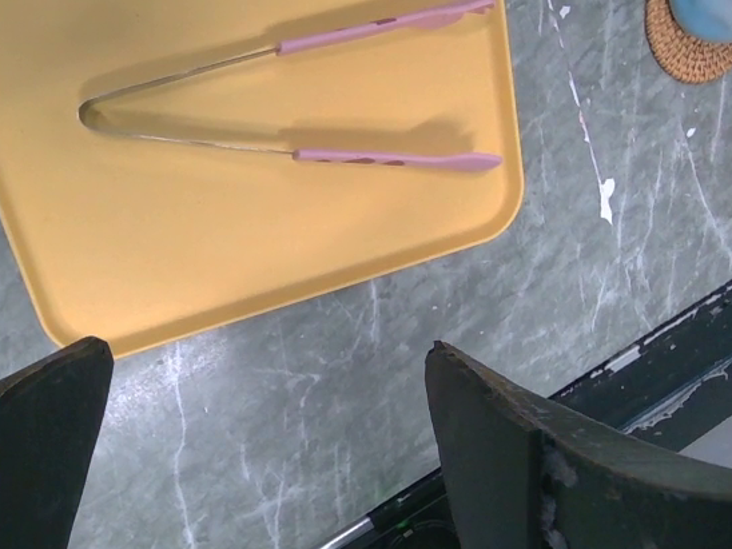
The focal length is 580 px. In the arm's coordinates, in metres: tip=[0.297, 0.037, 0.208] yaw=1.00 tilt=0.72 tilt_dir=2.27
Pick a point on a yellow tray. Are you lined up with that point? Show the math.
Yellow tray: pixel (174, 237)
Going straight down, the gripper lands at: (192, 243)
Gap right in the picture ~ -0.010 m
Gap up in the picture ~ 0.004 m
Picture right, in the arm's axes = (cos(yaw), sin(yaw)) = (cos(1.00), sin(1.00)) = (0.540, 0.841)
Picture up, in the arm's axes = (-sin(yaw), cos(yaw)) = (-0.841, 0.540)
Move = gap right * picture right + gap up * picture up = -0.010 * (0.540, 0.841) + 0.004 * (-0.841, 0.540) = (-0.009, -0.006) m
New position = tip + move = (0.297, 0.037) + (-0.009, -0.006) = (0.288, 0.031) m
Distance to move = sqrt((-0.009)**2 + (-0.006)**2) = 0.011 m
Lined up (within 0.02 m)? 0.011 < 0.02, so yes
